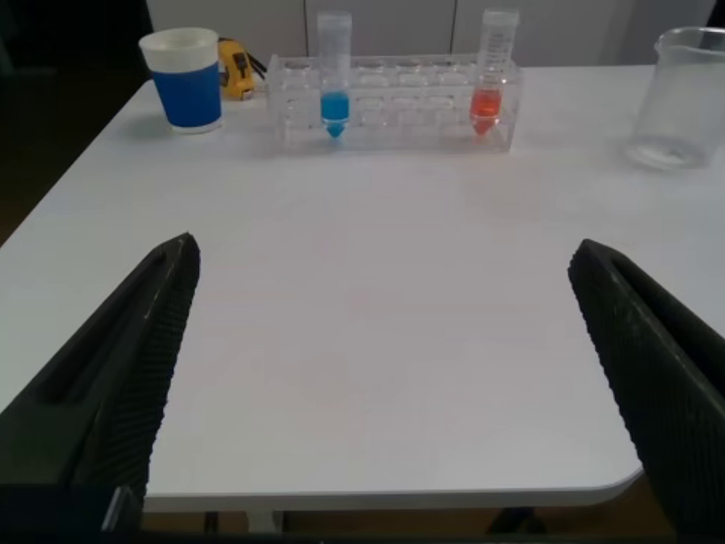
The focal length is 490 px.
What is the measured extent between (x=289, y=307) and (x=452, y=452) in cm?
13.7

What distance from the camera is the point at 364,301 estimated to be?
325mm

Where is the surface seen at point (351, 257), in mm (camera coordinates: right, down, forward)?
(-9, -11, 361)

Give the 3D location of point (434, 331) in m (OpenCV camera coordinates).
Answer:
(0.044, 0.037, 0.305)

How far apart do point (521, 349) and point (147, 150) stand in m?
0.409

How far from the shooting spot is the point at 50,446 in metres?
0.064

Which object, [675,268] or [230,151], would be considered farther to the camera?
[230,151]

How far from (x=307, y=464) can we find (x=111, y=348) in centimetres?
17.7

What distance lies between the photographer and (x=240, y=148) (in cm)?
49.3

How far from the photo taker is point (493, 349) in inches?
11.62

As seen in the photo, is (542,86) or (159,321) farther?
(542,86)

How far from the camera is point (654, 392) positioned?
3.44 inches

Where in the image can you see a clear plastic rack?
(391,105)

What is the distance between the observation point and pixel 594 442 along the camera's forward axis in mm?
250

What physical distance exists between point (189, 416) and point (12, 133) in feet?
8.650

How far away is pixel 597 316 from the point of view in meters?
0.107

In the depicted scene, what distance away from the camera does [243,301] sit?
32.4 cm

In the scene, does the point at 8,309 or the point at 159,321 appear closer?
the point at 159,321
